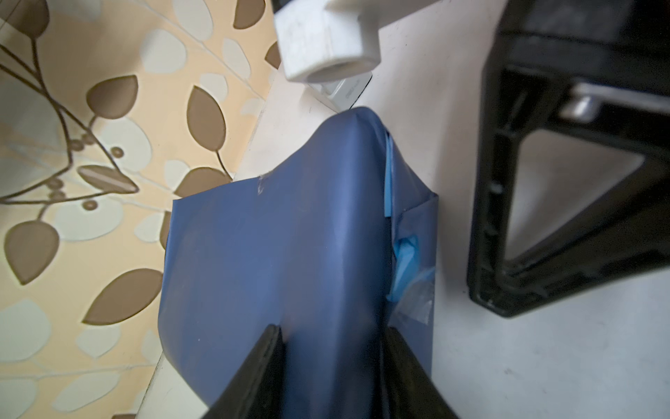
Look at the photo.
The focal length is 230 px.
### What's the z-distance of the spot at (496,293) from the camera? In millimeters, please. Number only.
84

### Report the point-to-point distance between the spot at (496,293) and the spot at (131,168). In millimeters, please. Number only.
532

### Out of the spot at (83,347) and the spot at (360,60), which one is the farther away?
spot at (83,347)

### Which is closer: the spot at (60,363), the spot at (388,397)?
spot at (388,397)

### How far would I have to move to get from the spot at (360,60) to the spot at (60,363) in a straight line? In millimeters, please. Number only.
590

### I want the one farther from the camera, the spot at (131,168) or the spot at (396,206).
spot at (131,168)

